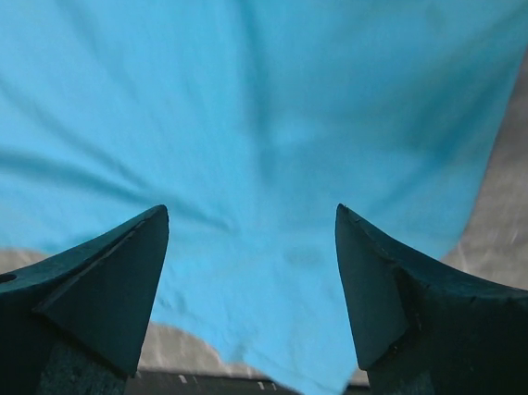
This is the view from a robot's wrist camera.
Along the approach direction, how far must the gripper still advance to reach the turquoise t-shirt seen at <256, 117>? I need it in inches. Roughly 2.5 inches
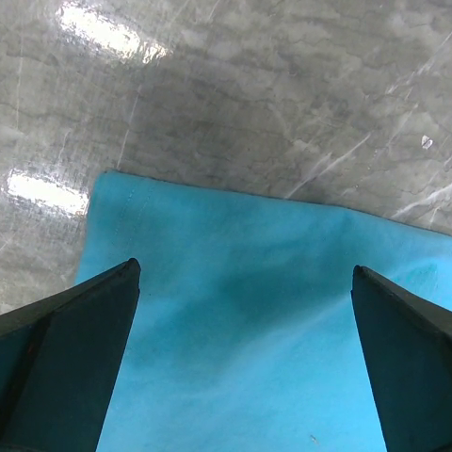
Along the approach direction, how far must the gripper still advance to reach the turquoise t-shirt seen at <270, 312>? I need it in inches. Roughly 0.4 inches
